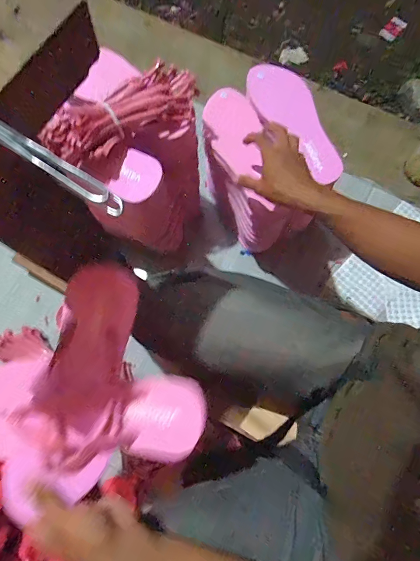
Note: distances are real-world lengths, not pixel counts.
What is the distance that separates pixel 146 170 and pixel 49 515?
0.412 m

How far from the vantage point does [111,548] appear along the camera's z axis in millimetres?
307

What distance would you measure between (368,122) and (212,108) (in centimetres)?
63.7

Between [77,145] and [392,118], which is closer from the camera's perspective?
[77,145]

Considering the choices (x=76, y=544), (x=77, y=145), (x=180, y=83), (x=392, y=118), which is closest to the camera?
(x=76, y=544)

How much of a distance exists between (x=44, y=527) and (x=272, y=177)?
0.448m

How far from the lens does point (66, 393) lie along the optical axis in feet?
1.119

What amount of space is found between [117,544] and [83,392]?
13.9 cm

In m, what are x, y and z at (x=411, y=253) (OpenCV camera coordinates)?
(0.224, -0.030, 0.377)

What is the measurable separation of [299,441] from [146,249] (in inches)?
17.75

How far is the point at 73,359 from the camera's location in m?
0.350

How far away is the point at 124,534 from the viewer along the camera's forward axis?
12.36 inches

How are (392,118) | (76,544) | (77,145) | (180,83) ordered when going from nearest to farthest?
1. (76,544)
2. (77,145)
3. (180,83)
4. (392,118)

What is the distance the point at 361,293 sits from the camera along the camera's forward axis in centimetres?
71.9

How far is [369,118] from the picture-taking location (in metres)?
0.985

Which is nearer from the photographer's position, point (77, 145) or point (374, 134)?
point (77, 145)

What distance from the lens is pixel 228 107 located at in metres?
0.575

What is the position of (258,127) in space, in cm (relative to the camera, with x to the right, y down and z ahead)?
(8.1, -25.4, 56.3)

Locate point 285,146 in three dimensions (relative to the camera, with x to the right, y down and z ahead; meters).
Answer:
(0.104, -0.185, 0.469)

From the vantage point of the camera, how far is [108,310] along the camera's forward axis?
36.0 cm

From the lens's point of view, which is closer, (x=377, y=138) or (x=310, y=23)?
(x=310, y=23)

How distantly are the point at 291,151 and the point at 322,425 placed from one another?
370mm

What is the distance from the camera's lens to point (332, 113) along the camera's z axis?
100.7cm
